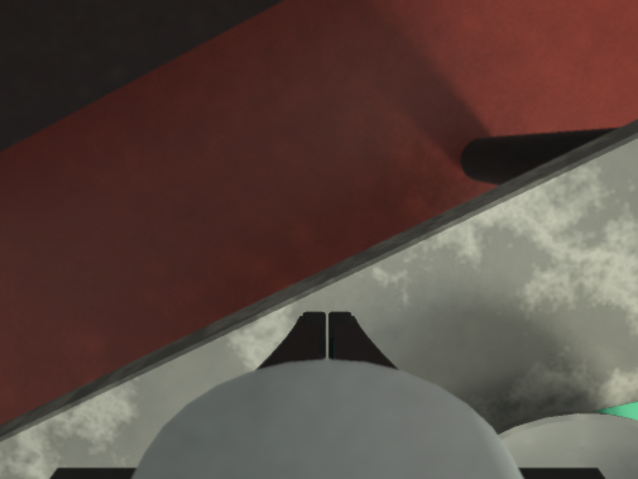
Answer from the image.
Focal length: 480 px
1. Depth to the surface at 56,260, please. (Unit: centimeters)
103.6
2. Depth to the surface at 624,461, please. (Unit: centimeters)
24.2
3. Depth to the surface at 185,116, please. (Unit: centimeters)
97.9
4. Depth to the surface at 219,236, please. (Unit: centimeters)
102.4
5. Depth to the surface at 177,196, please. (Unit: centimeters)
100.9
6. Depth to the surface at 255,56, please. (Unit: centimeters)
95.6
